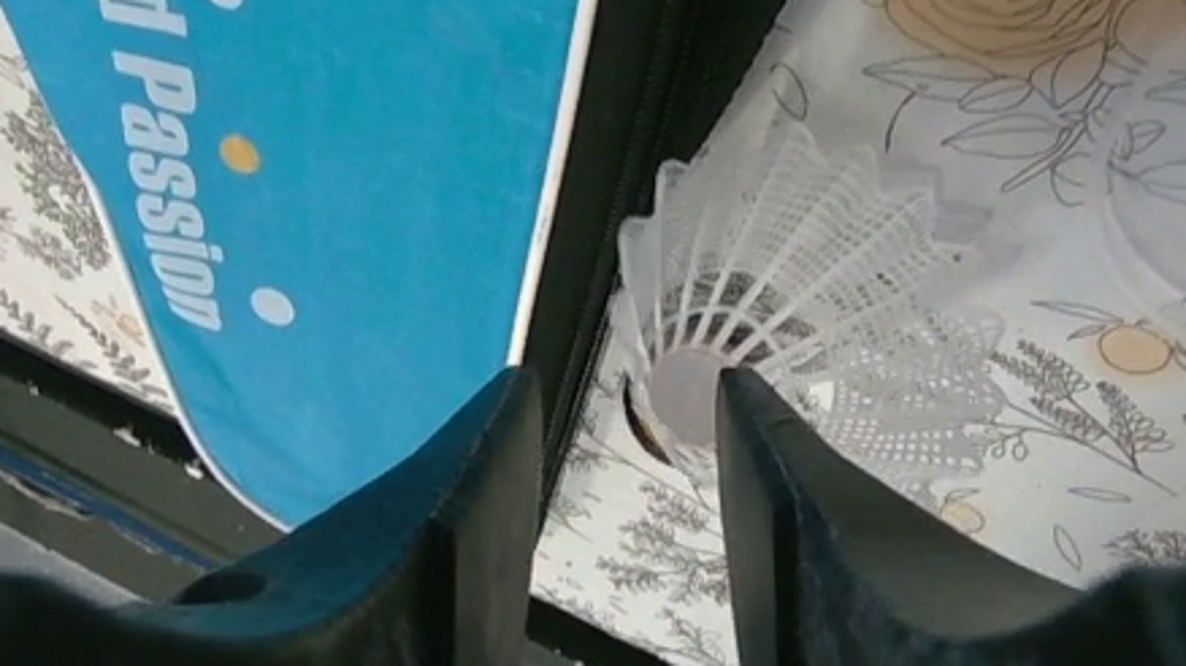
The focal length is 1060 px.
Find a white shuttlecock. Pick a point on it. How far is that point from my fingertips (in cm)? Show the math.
Where the fingertips would meet: at (620, 390), depth ~ 14.9 cm
White shuttlecock: at (775, 261), depth ~ 19.3 cm
Ahead = object depth - fingertip depth = 19.3 - 14.9 = 4.4 cm
Right of the fingertips ~ 2.8 cm
Down from the fingertips ~ -1.8 cm
Total distance = sqrt(ahead**2 + right**2 + down**2) = sqrt(4.4**2 + 2.8**2 + (-1.8)**2) = 5.5 cm
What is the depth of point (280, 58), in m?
0.191
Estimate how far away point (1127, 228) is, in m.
0.168
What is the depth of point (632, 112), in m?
0.166
